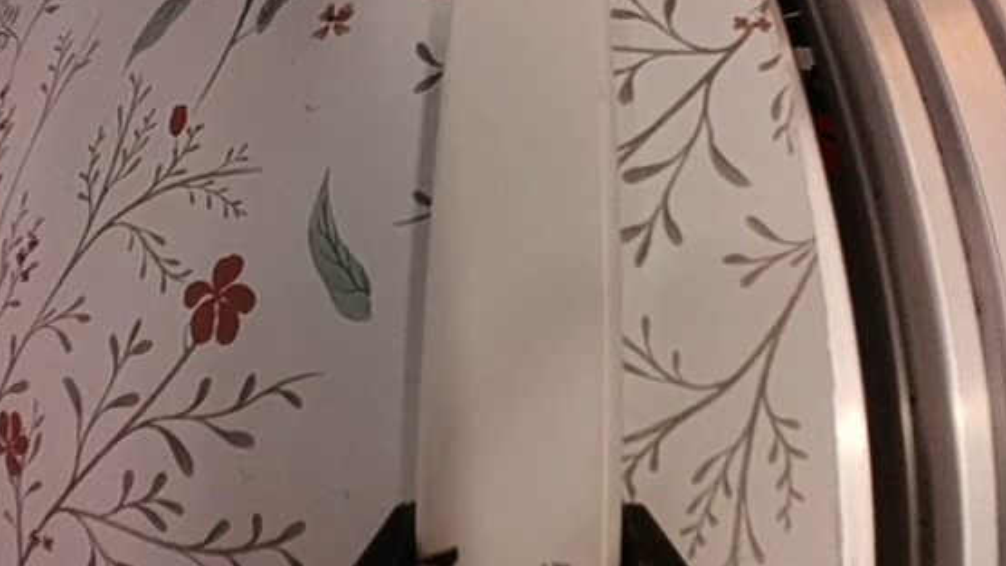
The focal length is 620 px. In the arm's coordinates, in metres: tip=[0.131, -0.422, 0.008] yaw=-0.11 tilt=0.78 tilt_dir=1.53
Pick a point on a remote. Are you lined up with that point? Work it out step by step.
Remote: pixel (523, 261)
Spot straight below the gripper: (520, 528)
Gap right in the image ≈ 0.001 m
Gap up in the image ≈ 0.041 m
Image right, in the arm's axes = (cos(yaw), sin(yaw)) = (cos(-0.11), sin(-0.11)) = (0.994, -0.110)
Image up, in the arm's axes = (-sin(yaw), cos(yaw)) = (0.110, 0.994)
Move = gap right × image right + gap up × image up = 0.001 × (0.994, -0.110) + 0.041 × (0.110, 0.994) = (0.006, 0.041) m
Target = tip + move = (0.131, -0.422) + (0.006, 0.041) = (0.137, -0.381) m
Distance to move = √(0.006² + 0.041²) = 0.041 m
Lined up (within 0.02 m)? 0.041 ≥ 0.02, so no
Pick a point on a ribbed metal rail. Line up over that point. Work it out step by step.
Ribbed metal rail: pixel (958, 241)
Spot straight below the gripper: (520, 528)
Gap right in the image ≈ 0.091 m
Gap up in the image ≈ 0.048 m
Image right, in the arm's axes = (cos(yaw), sin(yaw)) = (cos(-0.11), sin(-0.11)) = (0.994, -0.110)
Image up, in the arm's axes = (-sin(yaw), cos(yaw)) = (0.110, 0.994)
Move = gap right × image right + gap up × image up = 0.091 × (0.994, -0.110) + 0.048 × (0.110, 0.994) = (0.096, 0.038) m
Target = tip + move = (0.131, -0.422) + (0.096, 0.038) = (0.227, -0.384) m
Distance to move = √(0.096² + 0.038²) = 0.103 m
Lined up before the move (within 0.02 m)? 0.103 ≥ 0.02, so no
